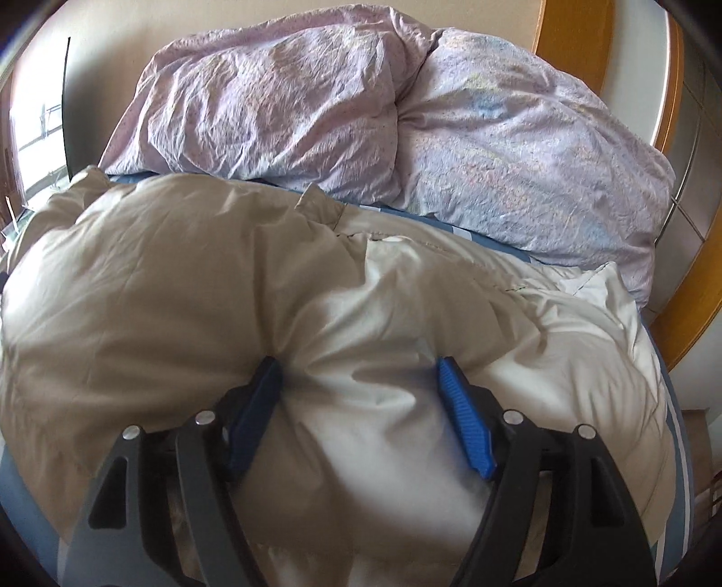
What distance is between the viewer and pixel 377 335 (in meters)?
0.105

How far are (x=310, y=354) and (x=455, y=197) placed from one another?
31.6 cm

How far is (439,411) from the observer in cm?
9.6

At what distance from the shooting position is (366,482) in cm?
7.5

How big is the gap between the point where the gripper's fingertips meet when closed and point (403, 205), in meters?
0.293

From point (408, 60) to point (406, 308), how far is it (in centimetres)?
40.2

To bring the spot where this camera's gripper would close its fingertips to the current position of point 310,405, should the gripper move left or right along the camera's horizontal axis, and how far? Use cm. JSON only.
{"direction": "left", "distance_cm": 2.0}

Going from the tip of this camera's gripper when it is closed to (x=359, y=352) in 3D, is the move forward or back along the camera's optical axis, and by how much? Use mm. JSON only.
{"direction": "back", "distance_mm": 25}

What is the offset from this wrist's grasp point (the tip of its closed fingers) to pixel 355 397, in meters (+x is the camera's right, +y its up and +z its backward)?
(-0.003, -0.002, 0.031)

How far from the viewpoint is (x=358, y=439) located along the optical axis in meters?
0.086

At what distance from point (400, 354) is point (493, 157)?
0.325 m

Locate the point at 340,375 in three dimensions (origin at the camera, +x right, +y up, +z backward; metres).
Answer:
(-0.007, -0.030, -0.101)

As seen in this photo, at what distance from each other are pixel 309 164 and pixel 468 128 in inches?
9.11

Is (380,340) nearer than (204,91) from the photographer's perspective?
Yes

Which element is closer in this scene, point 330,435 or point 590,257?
point 330,435

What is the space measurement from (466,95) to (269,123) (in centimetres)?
27.1

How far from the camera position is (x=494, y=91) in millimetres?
264

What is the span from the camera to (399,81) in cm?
31.6

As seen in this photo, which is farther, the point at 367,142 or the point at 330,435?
the point at 367,142

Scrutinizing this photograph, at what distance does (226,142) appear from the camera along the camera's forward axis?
1.052ft

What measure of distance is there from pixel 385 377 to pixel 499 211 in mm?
321

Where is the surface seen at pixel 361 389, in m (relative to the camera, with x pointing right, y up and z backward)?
(0.001, -0.035, -0.098)

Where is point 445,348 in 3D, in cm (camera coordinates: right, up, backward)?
(3.7, -2.4, -11.5)

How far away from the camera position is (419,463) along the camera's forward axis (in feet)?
0.256

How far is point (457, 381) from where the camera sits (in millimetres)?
94
